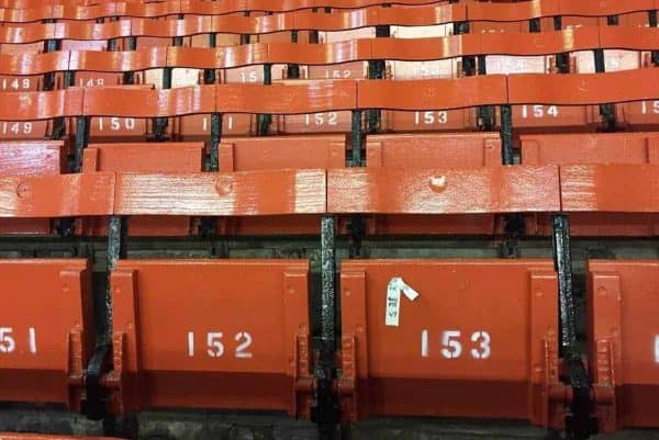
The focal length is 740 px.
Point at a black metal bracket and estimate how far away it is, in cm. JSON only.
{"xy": [103, 326], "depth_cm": 156.6}
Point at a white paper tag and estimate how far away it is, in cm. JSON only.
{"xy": [397, 300], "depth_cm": 139.1}
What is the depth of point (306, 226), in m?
1.706
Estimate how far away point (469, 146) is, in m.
1.728
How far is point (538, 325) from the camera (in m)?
1.351
